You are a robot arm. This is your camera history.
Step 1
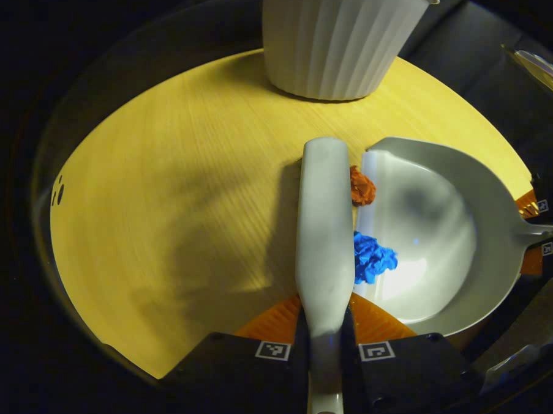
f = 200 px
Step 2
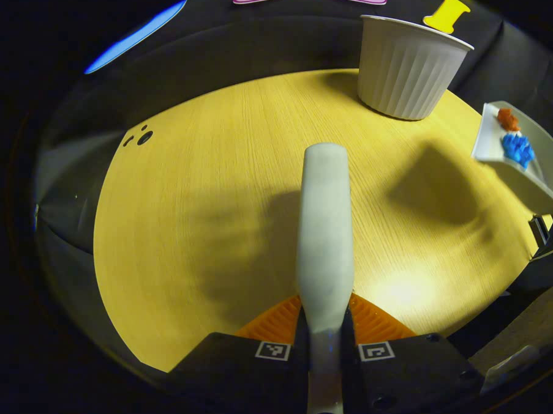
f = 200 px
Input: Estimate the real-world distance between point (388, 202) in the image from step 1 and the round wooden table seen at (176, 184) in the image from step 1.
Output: 8.8 inches or so.
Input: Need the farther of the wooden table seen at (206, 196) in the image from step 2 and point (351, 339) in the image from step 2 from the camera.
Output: The more distant is the wooden table seen at (206, 196) in the image from step 2.
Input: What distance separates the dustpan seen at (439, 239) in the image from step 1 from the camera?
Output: 5.5 inches.
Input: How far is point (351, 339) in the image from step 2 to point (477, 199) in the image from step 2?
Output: About 12.3 inches apart.
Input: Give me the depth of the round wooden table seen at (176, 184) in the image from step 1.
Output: The camera is 7.8 inches from the round wooden table seen at (176, 184) in the image from step 1.
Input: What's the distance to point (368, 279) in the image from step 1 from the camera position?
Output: It's roughly 5.1 inches from the lens.
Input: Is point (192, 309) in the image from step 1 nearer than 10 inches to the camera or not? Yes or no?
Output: yes
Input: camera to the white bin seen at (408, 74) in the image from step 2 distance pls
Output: Depth: 7.2 inches.
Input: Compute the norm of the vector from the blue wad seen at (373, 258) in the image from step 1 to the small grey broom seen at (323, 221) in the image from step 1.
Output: It's about 2.4 inches.
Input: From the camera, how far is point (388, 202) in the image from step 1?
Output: 6.4 inches or so.
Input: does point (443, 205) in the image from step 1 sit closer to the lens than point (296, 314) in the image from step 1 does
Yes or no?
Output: no
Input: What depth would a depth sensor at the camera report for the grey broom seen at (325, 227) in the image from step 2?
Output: That's 4.4 inches.
